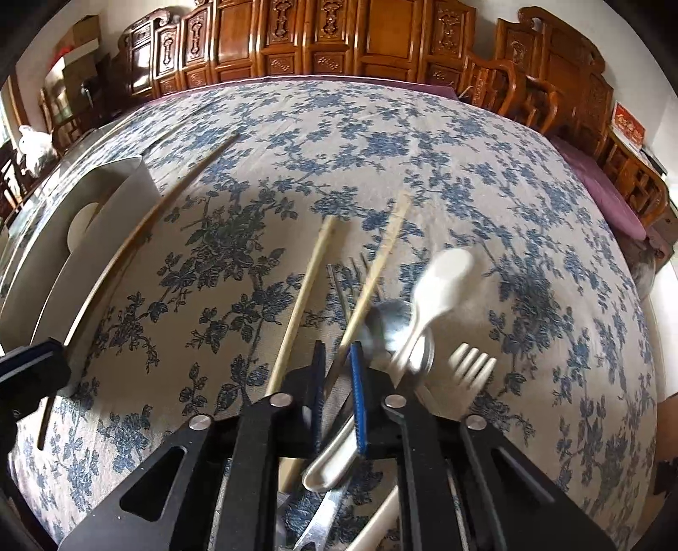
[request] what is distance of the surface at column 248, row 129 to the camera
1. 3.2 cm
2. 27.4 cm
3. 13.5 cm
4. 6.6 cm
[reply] 2. 27.4 cm
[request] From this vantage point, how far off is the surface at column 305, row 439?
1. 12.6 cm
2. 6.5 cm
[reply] 2. 6.5 cm
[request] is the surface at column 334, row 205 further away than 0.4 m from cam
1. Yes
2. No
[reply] 2. No
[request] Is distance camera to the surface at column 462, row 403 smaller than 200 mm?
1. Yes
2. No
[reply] 1. Yes
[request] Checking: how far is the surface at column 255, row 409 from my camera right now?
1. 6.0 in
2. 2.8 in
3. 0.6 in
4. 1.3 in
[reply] 2. 2.8 in
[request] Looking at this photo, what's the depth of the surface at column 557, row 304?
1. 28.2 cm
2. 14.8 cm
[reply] 2. 14.8 cm
